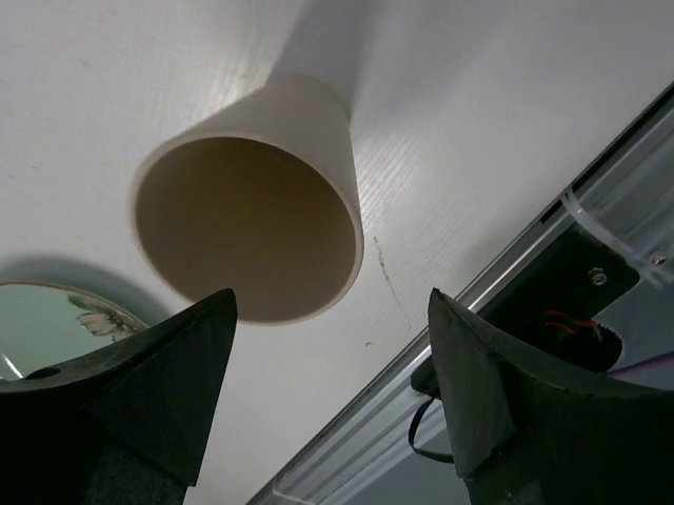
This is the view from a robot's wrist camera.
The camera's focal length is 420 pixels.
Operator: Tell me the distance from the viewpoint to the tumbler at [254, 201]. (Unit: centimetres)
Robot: Close to 23.0 cm.
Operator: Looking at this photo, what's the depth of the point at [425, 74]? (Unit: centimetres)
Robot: Close to 23.4 cm.
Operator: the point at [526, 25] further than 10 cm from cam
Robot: yep
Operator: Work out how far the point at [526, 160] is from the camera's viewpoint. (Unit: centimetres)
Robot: That's 26.1 cm.
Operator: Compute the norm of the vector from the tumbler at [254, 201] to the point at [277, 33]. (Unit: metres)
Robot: Straight line: 0.094 m.
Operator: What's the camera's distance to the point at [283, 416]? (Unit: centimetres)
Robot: 44.6 cm.
